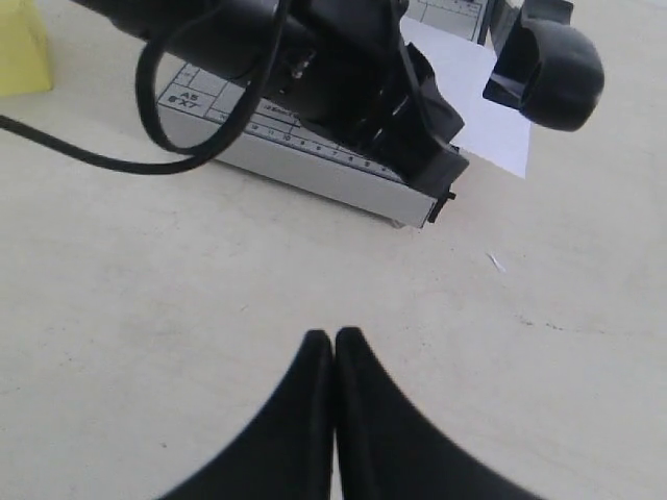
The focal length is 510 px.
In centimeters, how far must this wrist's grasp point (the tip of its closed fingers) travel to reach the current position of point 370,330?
16.8

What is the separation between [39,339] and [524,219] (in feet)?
0.968

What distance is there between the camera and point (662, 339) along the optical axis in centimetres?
30.3

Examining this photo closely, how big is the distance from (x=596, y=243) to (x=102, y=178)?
1.048 feet

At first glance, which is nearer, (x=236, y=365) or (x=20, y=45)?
(x=236, y=365)

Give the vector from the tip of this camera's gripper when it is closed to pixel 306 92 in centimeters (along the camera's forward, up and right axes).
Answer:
(9.4, 9.0, -1.2)

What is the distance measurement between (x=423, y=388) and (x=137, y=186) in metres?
0.209

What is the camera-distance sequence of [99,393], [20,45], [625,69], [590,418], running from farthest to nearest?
1. [625,69]
2. [20,45]
3. [590,418]
4. [99,393]

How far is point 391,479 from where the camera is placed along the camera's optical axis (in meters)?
0.062

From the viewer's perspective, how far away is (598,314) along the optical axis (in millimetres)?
308

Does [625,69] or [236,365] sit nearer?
[236,365]

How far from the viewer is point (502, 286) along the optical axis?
0.312 meters

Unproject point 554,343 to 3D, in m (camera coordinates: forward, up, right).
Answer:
(0.295, -0.066, 0.127)

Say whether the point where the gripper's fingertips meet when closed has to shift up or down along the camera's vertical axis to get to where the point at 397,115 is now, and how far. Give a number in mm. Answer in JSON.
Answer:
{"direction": "up", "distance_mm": 82}

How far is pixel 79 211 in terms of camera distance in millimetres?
308

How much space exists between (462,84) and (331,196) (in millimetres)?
122

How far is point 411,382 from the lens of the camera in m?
0.272

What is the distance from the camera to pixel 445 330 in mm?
291

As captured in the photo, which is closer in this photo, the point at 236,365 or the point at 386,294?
the point at 236,365

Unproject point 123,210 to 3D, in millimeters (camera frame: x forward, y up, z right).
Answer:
(312, 10, -126)

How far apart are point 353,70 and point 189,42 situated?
2.54 inches

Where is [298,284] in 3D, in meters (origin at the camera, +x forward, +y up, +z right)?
(0.297, -0.033, -0.019)

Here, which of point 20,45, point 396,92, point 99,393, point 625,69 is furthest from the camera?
point 625,69

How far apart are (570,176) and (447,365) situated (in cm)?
18.0

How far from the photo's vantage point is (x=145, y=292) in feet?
0.930

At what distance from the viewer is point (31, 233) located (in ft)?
0.972

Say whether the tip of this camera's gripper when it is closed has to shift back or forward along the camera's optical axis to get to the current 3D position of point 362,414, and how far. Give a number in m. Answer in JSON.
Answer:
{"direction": "back", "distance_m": 0.039}
